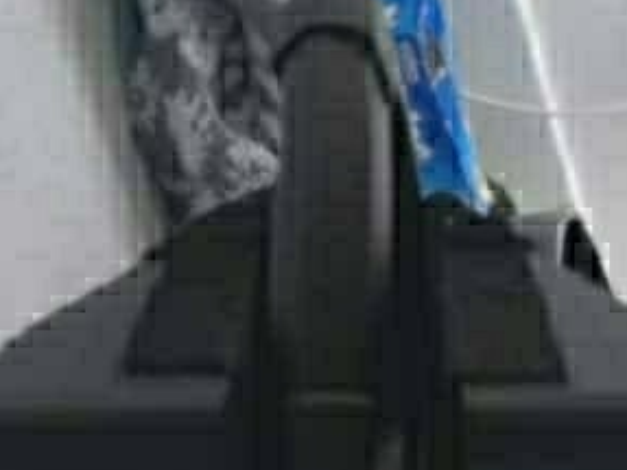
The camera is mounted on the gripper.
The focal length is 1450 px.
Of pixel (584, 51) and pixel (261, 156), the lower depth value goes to pixel (261, 156).
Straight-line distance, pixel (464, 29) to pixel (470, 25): 0.004 m.
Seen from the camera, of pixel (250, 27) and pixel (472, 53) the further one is pixel (472, 53).
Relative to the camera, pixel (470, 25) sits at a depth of 0.685 m.
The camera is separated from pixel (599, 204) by 0.735 m.
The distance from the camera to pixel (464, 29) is 0.686 m.
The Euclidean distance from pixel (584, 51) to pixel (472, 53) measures 0.054 m.
